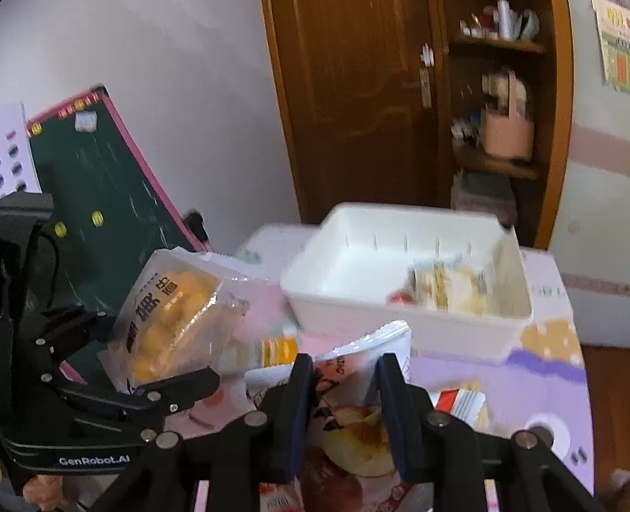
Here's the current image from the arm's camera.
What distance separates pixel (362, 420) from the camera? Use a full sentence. The depth of pixel (362, 420) is 3.9 inches.
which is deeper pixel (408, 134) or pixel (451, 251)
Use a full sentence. Of pixel (408, 134) and pixel (451, 251), the one farther from the camera is pixel (408, 134).
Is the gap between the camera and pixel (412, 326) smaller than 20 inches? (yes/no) yes
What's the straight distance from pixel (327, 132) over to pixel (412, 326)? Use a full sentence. The actual distance between pixel (327, 132) and pixel (412, 326) is close to 57.6 inches.
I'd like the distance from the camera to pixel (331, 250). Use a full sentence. The distance between the lens and pixel (331, 250) is 20.7 inches.
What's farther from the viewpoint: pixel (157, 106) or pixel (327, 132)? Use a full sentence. Of pixel (157, 106) and pixel (327, 132), the camera is farther from pixel (327, 132).
